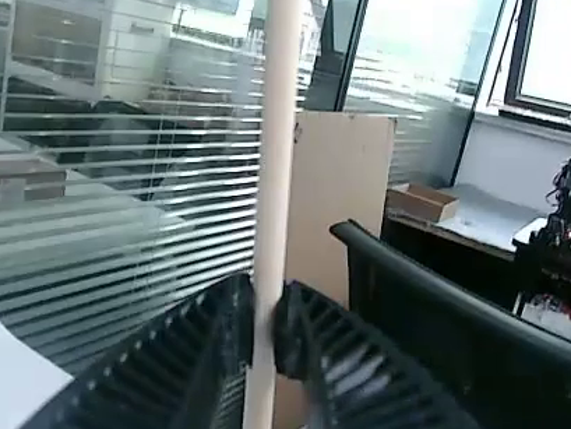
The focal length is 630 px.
Report the depth value at the spot at pixel (381, 313). Use mm.
Answer: Roughly 683 millimeters.
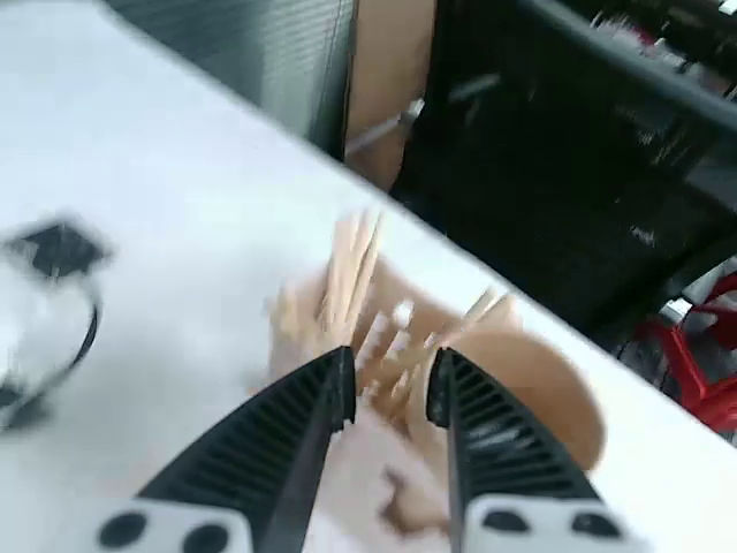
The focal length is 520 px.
Report the depth value at the spot at pixel (572, 130). Use mm.
Answer: Roughly 614 millimeters.
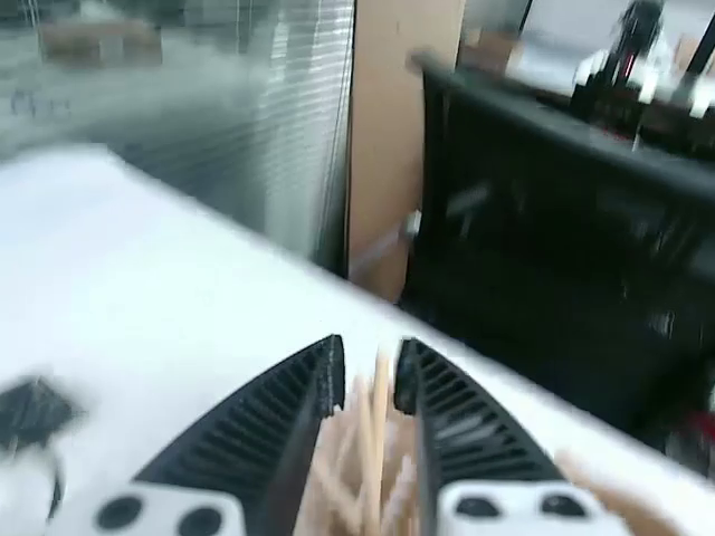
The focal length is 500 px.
Report the depth value at the spot at pixel (354, 200). Use mm.
Answer: Roughly 1083 millimeters.
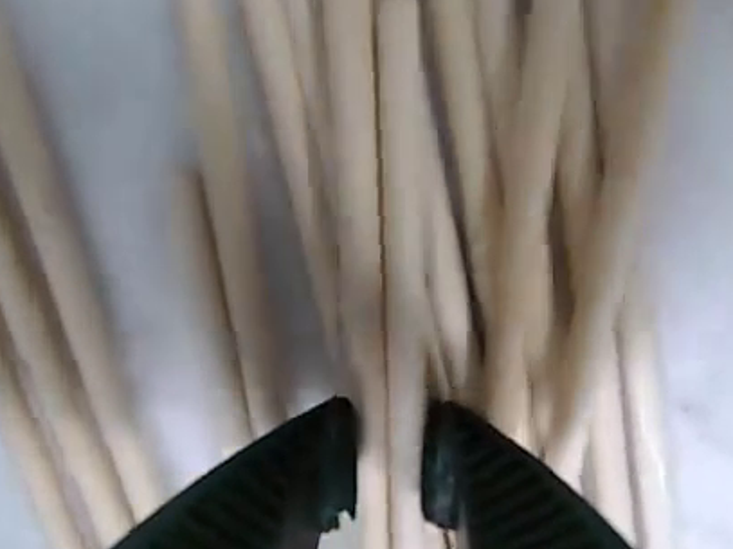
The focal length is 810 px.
Report the depth value at the spot at pixel (497, 247). Use mm.
Answer: Roughly 130 millimeters.
